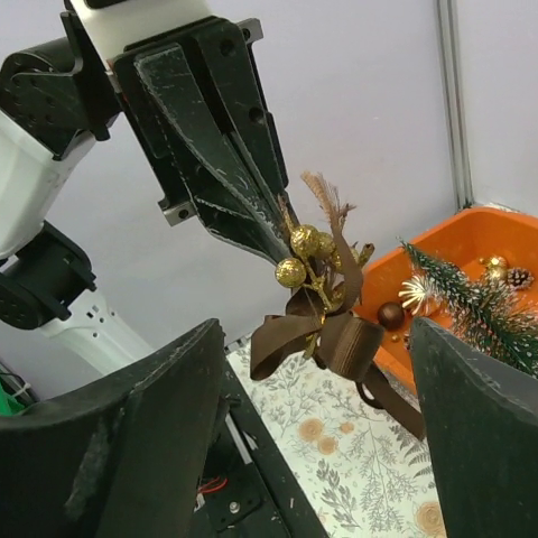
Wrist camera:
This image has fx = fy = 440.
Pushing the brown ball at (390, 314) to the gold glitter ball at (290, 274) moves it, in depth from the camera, closer
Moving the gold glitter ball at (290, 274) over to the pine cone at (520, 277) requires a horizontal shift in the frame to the right.
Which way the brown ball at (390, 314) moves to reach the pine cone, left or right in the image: right.
